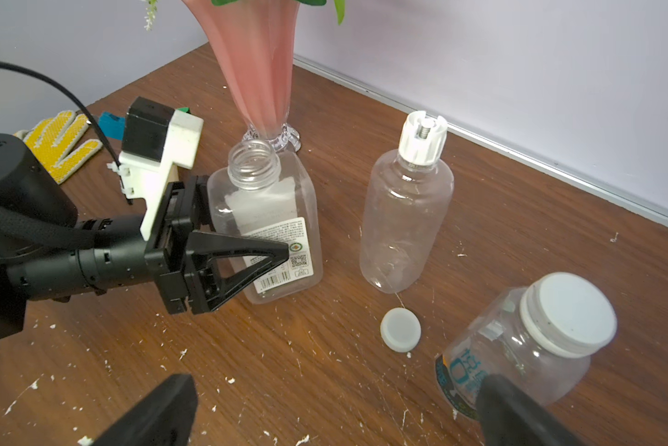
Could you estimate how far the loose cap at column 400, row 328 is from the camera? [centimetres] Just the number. 32.7
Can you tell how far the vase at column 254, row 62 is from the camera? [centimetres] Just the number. 35.0
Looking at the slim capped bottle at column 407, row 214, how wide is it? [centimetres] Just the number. 7.1
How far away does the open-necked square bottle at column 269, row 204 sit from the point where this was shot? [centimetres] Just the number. 25.4
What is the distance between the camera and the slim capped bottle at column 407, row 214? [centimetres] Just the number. 26.3
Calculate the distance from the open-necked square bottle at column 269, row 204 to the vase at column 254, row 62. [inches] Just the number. 7.3
